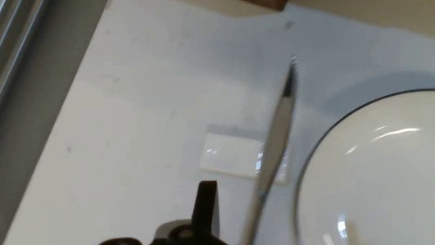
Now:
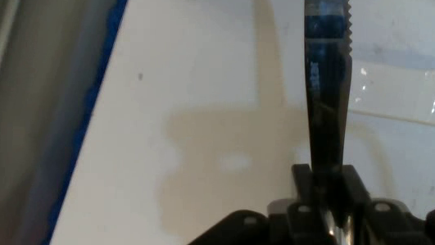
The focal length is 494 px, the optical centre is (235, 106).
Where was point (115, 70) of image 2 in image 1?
[51, 146]
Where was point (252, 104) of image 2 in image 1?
[146, 170]
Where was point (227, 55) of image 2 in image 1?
[131, 133]
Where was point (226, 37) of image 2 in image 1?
[131, 120]
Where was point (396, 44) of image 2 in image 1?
[246, 124]
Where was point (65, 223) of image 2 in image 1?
out of view
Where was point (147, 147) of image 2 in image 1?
[67, 205]
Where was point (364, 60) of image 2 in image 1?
[223, 135]
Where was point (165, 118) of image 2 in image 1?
[82, 182]
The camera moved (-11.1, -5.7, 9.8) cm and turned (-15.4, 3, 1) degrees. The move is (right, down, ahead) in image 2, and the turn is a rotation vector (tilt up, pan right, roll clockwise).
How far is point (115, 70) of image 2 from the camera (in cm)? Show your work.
Match in image 1: (51, 146)
Lens distortion: small
With the camera's turn undone = (51, 146) rotated by (15.4, -3, -1) degrees = (18, 15)
Disparity in x = 18 − 115 = -97 px
Pixels from centre = 18 − 235 = -217 px
Depth = (focal length × move right − pixels from centre × move ahead) / disparity = (494 × (-11.1) − (-217) × 9.8) / (-97) = (-5483.4 − (-2126.6)) / (-97) = -3356.8 / (-97) = 34.6 cm
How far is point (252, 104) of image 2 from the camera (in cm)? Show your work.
Match in image 1: (146, 170)
Lens distortion: small
With the camera's turn undone = (146, 170) rotated by (15.4, -3, -1) degrees = (119, 38)
Disparity in x = 119 − 252 = -133 px
Pixels from centre = 119 − 235 = -116 px
Depth = (focal length × move right − pixels from centre × move ahead) / disparity = (494 × (-11.1) − (-116) × 9.8) / (-133) = (-5483.4 − (-1136.8)) / (-133) = -4346.6 / (-133) = 32.7 cm
